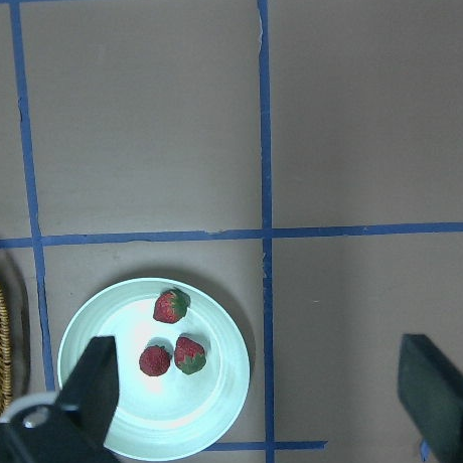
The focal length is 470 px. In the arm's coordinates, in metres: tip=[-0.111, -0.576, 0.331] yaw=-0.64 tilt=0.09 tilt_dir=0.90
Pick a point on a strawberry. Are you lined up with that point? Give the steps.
Strawberry: pixel (171, 305)
Where the gripper would land: (241, 235)
Gap right in the picture ≈ -0.069 m
Gap up in the picture ≈ -0.064 m
Picture right, in the arm's axes = (cos(yaw), sin(yaw)) = (cos(-0.64), sin(-0.64)) = (0.802, -0.597)
Picture up, in the arm's axes = (-sin(yaw), cos(yaw)) = (0.597, 0.802)
Move = gap right × picture right + gap up × picture up = -0.069 × (0.802, -0.597) + (-0.064) × (0.597, 0.802) = (-0.094, -0.010) m
Goal = tip + move = (-0.111, -0.576) + (-0.094, -0.010) = (-0.205, -0.586) m
Length of the move = √((-0.094)² + (-0.010)²) = 0.095 m
Lined up (within 0.02 m)? 0.095 ≥ 0.02, so no
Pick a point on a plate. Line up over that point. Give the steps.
Plate: pixel (173, 414)
Where the gripper would land: (241, 235)
Gap right in the picture ≈ -0.076 m
Gap up in the picture ≈ -0.194 m
Picture right, in the arm's axes = (cos(yaw), sin(yaw)) = (cos(-0.64), sin(-0.64)) = (0.802, -0.597)
Picture up, in the arm's axes = (-sin(yaw), cos(yaw)) = (0.597, 0.802)
Move = gap right × picture right + gap up × picture up = -0.076 × (0.802, -0.597) + (-0.194) × (0.597, 0.802) = (-0.177, -0.110) m
Goal = tip + move = (-0.111, -0.576) + (-0.177, -0.110) = (-0.288, -0.686) m
Length of the move = √((-0.177)² + (-0.110)²) = 0.208 m
Already lined up (within 0.02 m)? 0.208 ≥ 0.02, so no
